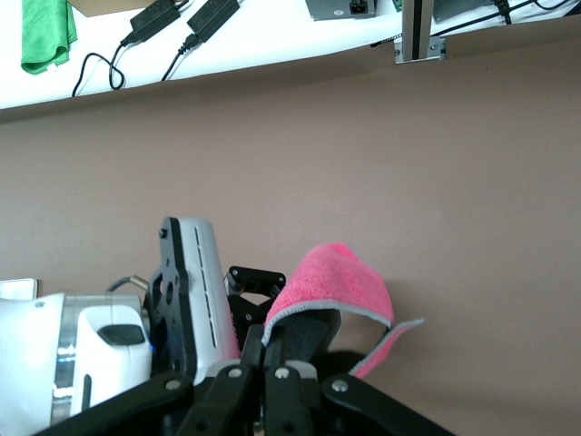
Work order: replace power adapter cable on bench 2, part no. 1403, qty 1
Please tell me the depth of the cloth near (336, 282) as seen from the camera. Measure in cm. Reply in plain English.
Roughly 16.4 cm.

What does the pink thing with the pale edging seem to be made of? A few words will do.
Soft, fuzzy fabric

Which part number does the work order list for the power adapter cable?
The work order lists part number 1403.

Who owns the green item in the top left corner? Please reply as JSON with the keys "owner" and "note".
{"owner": null, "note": "The photo can't show who owns it."}

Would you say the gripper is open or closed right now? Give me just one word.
Closed

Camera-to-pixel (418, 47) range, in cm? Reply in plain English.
It's about 55.6 cm away.

